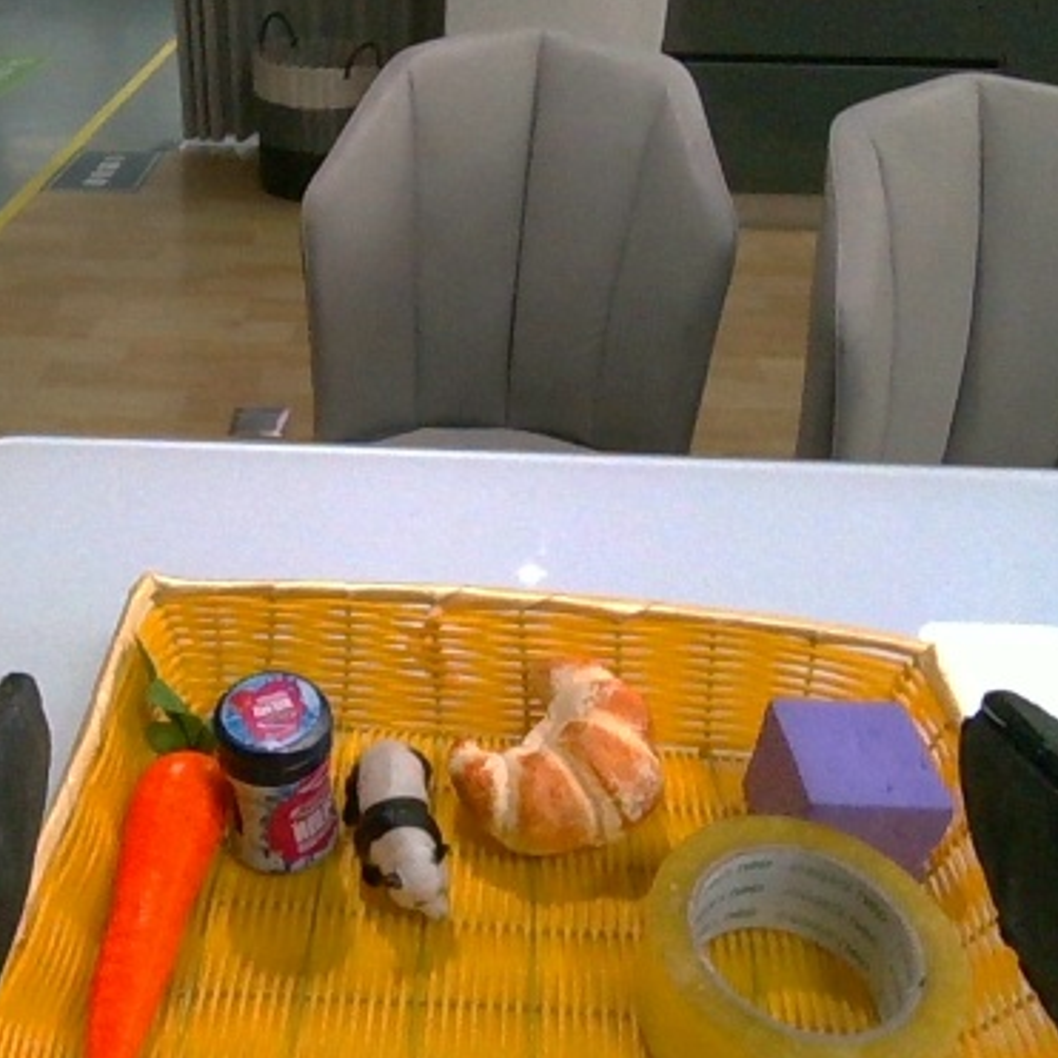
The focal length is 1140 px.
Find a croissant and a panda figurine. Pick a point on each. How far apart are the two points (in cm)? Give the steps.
Croissant: at (583, 774), depth ≈ 47.9 cm
Panda figurine: at (400, 845), depth ≈ 45.4 cm
Gap in the image plane ≈ 8.0 cm
Depth gap = 47.9 - 45.4 = 2.5 cm
Straight-line distance = √(gap in the image plane² + depth gap²) = √(8.0² + 2.5²) = 8.4 cm
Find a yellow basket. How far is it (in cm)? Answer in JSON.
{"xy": [329, 1022], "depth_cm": 43.1}
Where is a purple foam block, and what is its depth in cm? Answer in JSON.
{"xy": [842, 765], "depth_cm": 46.5}
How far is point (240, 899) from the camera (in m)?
0.476
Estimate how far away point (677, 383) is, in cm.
104.9
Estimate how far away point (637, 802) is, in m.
0.478
